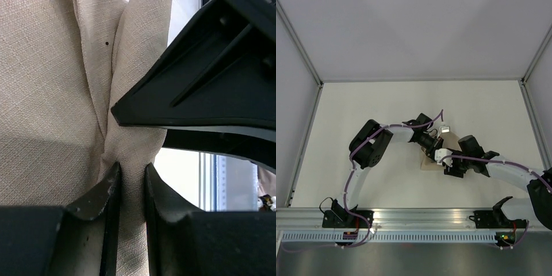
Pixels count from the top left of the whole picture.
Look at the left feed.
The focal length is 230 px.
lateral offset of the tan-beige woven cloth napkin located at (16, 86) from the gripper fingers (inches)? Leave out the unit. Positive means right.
-2.1
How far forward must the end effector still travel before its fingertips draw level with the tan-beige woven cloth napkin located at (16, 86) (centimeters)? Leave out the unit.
0.6
